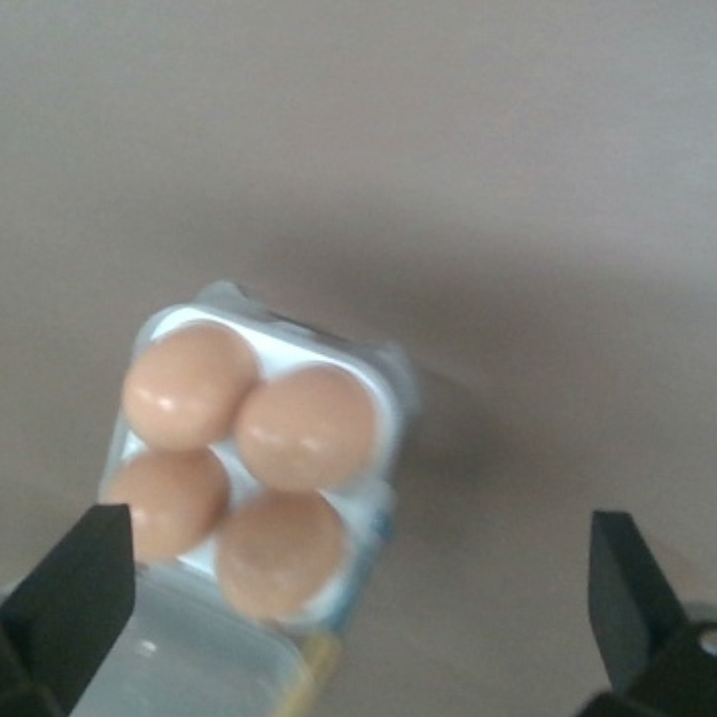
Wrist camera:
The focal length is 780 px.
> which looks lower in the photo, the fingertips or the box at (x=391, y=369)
The fingertips
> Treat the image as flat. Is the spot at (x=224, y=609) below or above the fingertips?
Below
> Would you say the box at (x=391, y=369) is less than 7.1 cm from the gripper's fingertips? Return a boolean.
False
